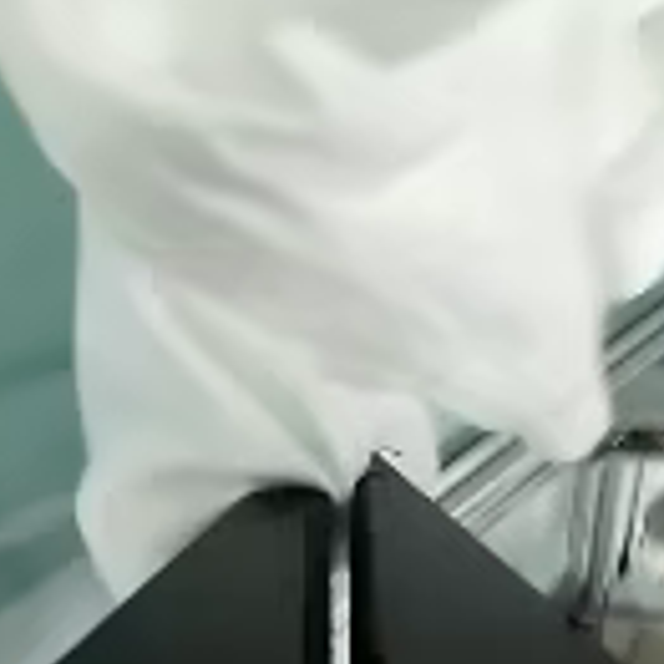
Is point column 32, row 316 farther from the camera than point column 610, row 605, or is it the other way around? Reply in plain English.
Point column 610, row 605.
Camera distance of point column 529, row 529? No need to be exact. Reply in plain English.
Somewhere near 41 cm.
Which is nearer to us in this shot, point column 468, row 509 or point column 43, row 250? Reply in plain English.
It's point column 43, row 250.
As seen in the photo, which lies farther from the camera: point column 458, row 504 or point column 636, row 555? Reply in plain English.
Point column 636, row 555 is more distant.
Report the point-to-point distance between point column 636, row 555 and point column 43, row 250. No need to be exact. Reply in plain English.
Roughly 32 cm in a straight line.
